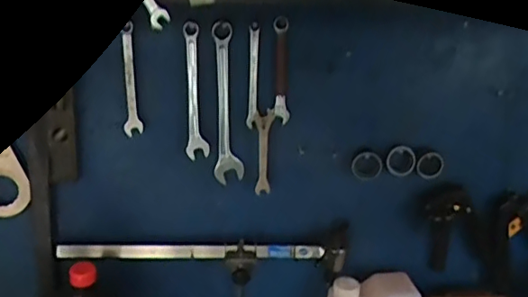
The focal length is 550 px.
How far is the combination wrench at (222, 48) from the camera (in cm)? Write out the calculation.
Opposite edges: (224, 21), (226, 184)
True size across the view ≈ 21.7 cm
Size in the image = √((226 - 224)² + (184 - 21)²) = 163 px
Depth = focal length × true size / size in the image = 550 × 21.7 / 163 = 73.2 cm
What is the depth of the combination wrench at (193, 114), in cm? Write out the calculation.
Opposite edges: (191, 20), (194, 160)
True size across the view ≈ 18.0 cm
Size in the image = √((194 - 191)² + (160 - 20)²) = 140 px
Depth = focal length × true size / size in the image = 550 × 18.0 / 140 = 70.7 cm
